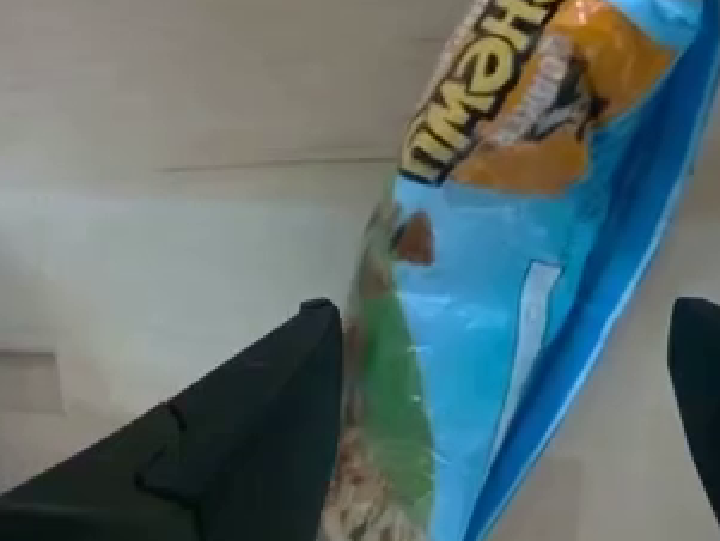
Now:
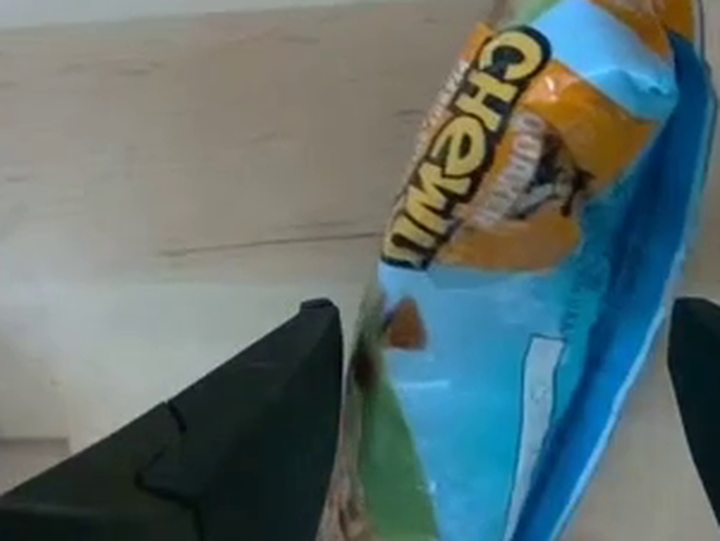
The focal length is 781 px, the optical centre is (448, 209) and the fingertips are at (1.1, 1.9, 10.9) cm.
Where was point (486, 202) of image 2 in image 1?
[507, 121]
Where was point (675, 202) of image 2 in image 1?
[678, 136]
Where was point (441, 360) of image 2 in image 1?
[447, 276]
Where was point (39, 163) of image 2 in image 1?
[43, 71]
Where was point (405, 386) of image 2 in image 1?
[411, 298]
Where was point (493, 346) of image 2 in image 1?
[496, 267]
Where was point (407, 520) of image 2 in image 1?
[403, 428]
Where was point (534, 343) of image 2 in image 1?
[533, 267]
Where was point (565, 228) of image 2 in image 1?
[575, 154]
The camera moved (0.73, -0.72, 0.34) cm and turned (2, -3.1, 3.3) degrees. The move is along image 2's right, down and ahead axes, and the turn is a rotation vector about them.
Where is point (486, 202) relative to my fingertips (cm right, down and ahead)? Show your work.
In image 1: (507, 121)
Lens distortion: small
Corrected for the turn = (507, 121) rotated by (-2, 3.1, -3.3) degrees = (545, 144)
Parallax in x = 545 - 486 = 59 px
Pixels from centre = 545 - 448 = 97 px
Depth = (focal length * move right - pixels from centre * move ahead) / parallax = (781 * 0.73 - 97 * 0.34) / 59 = (570.13 - 32.98) / 59 = 537.15 / 59 = 9.1 cm
Right of the camera = (x - centre x) * depth / focal length = (486 - 448) * 9.1 / 781 = 0.4 cm
Down from the camera = (y - centre y) * depth / focal length = (202 - 209) * 9.1 / 781 = -0.1 cm
Offset = (right, down, depth) - fingertips = (0.4, -0.1, 9.1) - (1.1, 1.9, 10.9) = (-0.7, -2.0, -1.8) cm
Would the fingertips close on that exact spot? no
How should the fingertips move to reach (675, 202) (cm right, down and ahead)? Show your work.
In image 1: (678, 136)
Lens distortion: small
Corrected for the turn = (678, 136) rotated by (-2, 3.1, -3.3) degrees = (720, 148)
Parallax in y = 148 - 202 = -54 px
Pixels from centre = 148 - 209 = -61 px
Depth = (focal length * move down - pixels from centre * move ahead) / parallax = (781 * (-0.72) - (-61) * 0.34) / (-54) = (-562.32 - (-20.74)) / (-54) = -541.58 / (-54) = 10.0 cm
Right of the camera = (x - centre x) * depth / focal length = (675 - 448) * 10.0 / 781 = 2.9 cm
Down from the camera = (y - centre y) * depth / focal length = (202 - 209) * 10.0 / 781 = -0.1 cm
Offset = (right, down, depth) - fingertips = (2.9, -0.1, 10.0) - (1.1, 1.9, 10.9) = (1.8, -2.0, -0.9) cm
Would the fingertips close on that exact spot? no
